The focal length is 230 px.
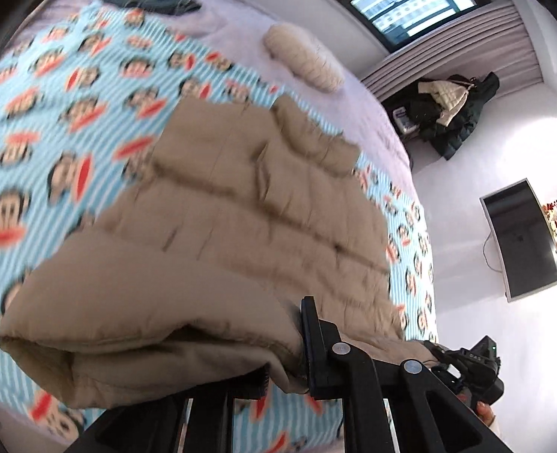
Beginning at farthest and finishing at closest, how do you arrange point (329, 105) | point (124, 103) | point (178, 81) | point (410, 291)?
point (329, 105) > point (410, 291) > point (178, 81) > point (124, 103)

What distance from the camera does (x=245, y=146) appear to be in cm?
36.1

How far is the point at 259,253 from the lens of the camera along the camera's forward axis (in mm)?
301

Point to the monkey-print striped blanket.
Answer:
[80,111]

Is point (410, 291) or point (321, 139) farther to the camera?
point (410, 291)

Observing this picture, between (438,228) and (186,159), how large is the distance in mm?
1721

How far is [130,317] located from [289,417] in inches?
11.52

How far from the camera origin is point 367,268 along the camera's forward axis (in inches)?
17.57

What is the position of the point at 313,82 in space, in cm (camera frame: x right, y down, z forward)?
(11.5, -51.0, 69.7)

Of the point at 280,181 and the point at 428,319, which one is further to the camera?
the point at 428,319

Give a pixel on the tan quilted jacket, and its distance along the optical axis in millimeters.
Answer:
(249, 213), 326 millimeters

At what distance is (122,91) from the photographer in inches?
11.13

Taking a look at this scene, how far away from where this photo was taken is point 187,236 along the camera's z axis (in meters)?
0.250

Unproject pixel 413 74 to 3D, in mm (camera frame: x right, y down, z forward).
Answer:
(1065, -1270, 1348)

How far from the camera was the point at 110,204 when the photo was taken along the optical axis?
0.229m

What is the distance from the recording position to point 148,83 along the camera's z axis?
321mm

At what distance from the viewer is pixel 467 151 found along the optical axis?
1.355m

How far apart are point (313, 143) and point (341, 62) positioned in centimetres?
169.1

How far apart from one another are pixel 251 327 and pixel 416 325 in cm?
65.8
